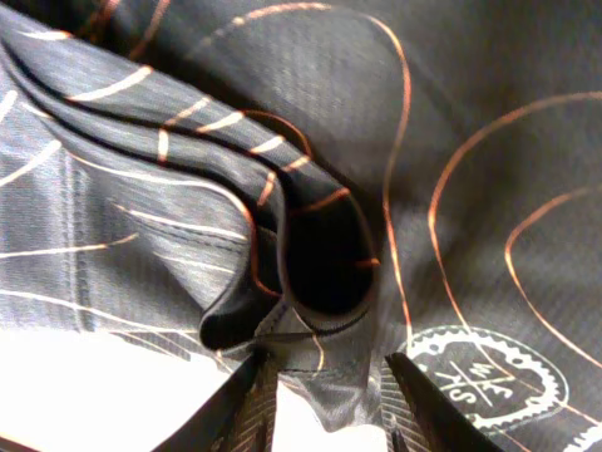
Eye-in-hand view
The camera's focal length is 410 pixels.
Distance and direction, both horizontal and vertical, from the gripper's aim to the fabric located at (337, 182)? Reply in plain English.
Answer:
0.2 centimeters to the right and 4.1 centimeters up, then it's aligned.
